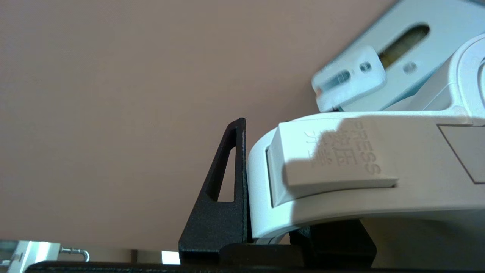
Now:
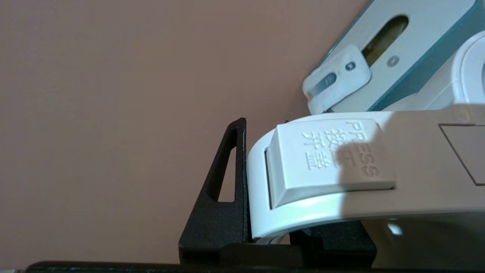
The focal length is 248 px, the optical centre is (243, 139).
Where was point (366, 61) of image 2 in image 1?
[382, 64]
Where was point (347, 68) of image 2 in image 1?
[361, 68]
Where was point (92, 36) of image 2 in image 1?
out of view
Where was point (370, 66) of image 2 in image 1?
[385, 69]
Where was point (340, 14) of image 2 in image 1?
[361, 13]
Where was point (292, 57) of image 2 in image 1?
[307, 50]
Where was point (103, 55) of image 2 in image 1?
[115, 12]
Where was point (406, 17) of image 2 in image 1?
[427, 26]
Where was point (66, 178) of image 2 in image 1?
[49, 143]
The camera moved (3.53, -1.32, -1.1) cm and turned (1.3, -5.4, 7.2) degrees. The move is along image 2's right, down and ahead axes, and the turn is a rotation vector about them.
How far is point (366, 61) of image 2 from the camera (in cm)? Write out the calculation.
In image 1: (382, 64)
Lens distortion: small
Corrected for the turn = (382, 64) rotated by (-1.3, 5.4, -7.2) degrees = (402, 47)
Disparity in x = 402 − 366 = 36 px
Pixels from centre = 402 − 243 = 159 px
Depth = (focal length × move right − pixels from centre × move ahead) ÷ disparity = (248 × 3.53 − 159 × (-1.1)) ÷ 36 = (875.44 − (-174.9)) ÷ 36 = 1050.34 ÷ 36 = 29.2 cm
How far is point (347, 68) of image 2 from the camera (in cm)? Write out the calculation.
In image 1: (361, 68)
Lens distortion: small
Corrected for the turn = (361, 68) rotated by (-1.3, 5.4, -7.2) degrees = (380, 54)
Disparity in x = 380 − 347 = 33 px
Pixels from centre = 380 − 243 = 137 px
Depth = (focal length × move right − pixels from centre × move ahead) ÷ disparity = (248 × 3.53 − 137 × (-1.1)) ÷ 33 = (875.44 − (-150.7)) ÷ 33 = 1026.14 ÷ 33 = 31.1 cm
